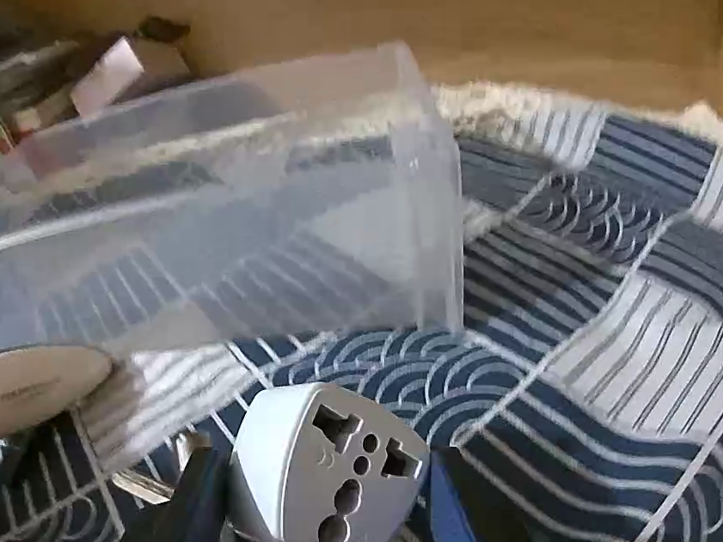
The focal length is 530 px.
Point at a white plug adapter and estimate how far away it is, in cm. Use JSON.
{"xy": [328, 471], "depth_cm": 10.4}
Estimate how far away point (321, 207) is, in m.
0.170
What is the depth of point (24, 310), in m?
0.208
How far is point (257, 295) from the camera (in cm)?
20.0
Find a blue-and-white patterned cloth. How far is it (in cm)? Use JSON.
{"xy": [653, 382], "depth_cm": 15.9}
